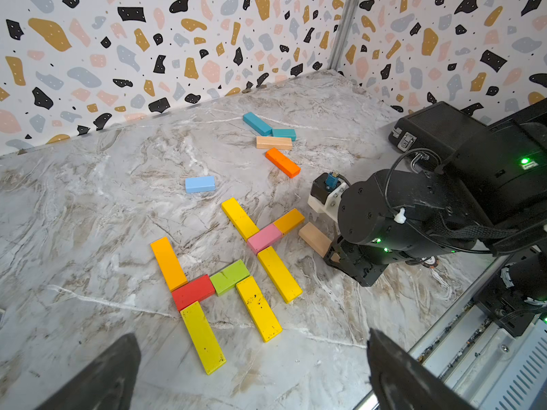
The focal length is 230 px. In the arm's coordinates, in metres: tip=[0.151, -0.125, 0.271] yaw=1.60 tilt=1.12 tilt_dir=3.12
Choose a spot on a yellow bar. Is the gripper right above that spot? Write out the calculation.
Yellow bar: pixel (209, 351)
Where the gripper would land: (235, 381)
Gap right in the image ~ -0.036 m
Gap up in the image ~ 0.031 m
Image right, in the arm's axes = (cos(yaw), sin(yaw)) = (cos(1.60), sin(1.60)) = (-0.029, 1.000)
Image up, in the arm's axes = (-sin(yaw), cos(yaw)) = (-1.000, -0.029)
Move = gap right * image right + gap up * image up = -0.036 * (-0.029, 1.000) + 0.031 * (-1.000, -0.029) = (-0.030, -0.037) m
New position = tip + move = (0.151, -0.125) + (-0.030, -0.037) = (0.121, -0.162) m
Length of the move = sqrt((-0.030)**2 + (-0.037)**2) = 0.048 m
Lined up (within 0.02 m)? 0.048 >= 0.02, so no
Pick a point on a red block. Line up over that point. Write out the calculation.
Red block: pixel (193, 292)
Where the gripper would land: (235, 381)
Gap right in the image ~ -0.068 m
Gap up in the image ~ 0.105 m
Image right, in the arm's axes = (cos(yaw), sin(yaw)) = (cos(1.60), sin(1.60)) = (-0.029, 1.000)
Image up, in the arm's axes = (-sin(yaw), cos(yaw)) = (-1.000, -0.029)
Move = gap right * image right + gap up * image up = -0.068 * (-0.029, 1.000) + 0.105 * (-1.000, -0.029) = (-0.103, -0.071) m
New position = tip + move = (0.151, -0.125) + (-0.103, -0.071) = (0.048, -0.196) m
Length of the move = sqrt((-0.103)**2 + (-0.071)**2) = 0.125 m
Lined up before moving (within 0.02 m)? 0.125 >= 0.02, so no
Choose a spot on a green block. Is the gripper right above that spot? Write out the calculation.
Green block: pixel (225, 279)
Where the gripper would land: (235, 381)
Gap right in the image ~ -0.020 m
Gap up in the image ~ 0.125 m
Image right, in the arm's axes = (cos(yaw), sin(yaw)) = (cos(1.60), sin(1.60)) = (-0.029, 1.000)
Image up, in the arm's axes = (-sin(yaw), cos(yaw)) = (-1.000, -0.029)
Move = gap right * image right + gap up * image up = -0.020 * (-0.029, 1.000) + 0.125 * (-1.000, -0.029) = (-0.124, -0.024) m
New position = tip + move = (0.151, -0.125) + (-0.124, -0.024) = (0.027, -0.149) m
Length of the move = sqrt((-0.124)**2 + (-0.024)**2) = 0.126 m
Lined up (within 0.02 m)? 0.126 >= 0.02, so no
